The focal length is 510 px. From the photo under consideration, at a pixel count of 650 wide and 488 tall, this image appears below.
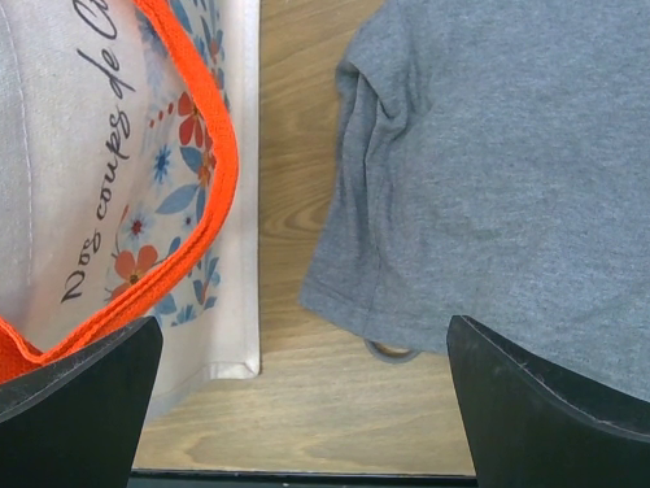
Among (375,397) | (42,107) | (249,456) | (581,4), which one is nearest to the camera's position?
(42,107)

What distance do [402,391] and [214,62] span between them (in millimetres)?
248

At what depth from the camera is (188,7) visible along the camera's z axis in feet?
0.93

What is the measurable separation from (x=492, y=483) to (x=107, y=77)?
204 millimetres

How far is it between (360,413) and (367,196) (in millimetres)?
155

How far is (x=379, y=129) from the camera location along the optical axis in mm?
323

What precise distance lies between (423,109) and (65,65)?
200 millimetres

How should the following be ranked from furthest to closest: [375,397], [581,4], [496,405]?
[375,397] > [581,4] > [496,405]

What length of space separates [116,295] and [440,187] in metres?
0.18

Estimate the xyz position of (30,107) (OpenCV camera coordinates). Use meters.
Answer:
(-0.103, -0.048, 0.178)

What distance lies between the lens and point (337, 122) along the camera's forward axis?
1.196 ft

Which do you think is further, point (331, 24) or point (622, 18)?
point (331, 24)

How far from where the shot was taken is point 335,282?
13.27 inches

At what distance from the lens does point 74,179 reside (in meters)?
0.20

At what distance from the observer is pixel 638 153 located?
0.861ft

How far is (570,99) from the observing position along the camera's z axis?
0.923 feet

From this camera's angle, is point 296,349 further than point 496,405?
Yes

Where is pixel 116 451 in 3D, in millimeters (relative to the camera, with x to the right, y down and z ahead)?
(-49, 49, 117)

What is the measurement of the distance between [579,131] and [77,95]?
0.25 meters

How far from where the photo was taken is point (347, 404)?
366 millimetres

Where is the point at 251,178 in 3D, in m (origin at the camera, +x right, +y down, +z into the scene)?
(-0.055, -0.048, 0.380)

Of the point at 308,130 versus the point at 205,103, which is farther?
the point at 308,130

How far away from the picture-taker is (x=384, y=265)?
0.32m
